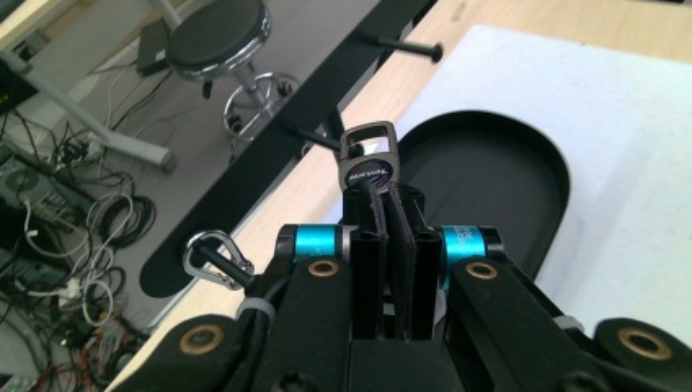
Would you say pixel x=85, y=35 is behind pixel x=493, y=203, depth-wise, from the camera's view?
Yes
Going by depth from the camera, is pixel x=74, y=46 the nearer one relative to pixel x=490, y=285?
No
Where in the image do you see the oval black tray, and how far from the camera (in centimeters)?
x=523, y=175, 32.4 cm
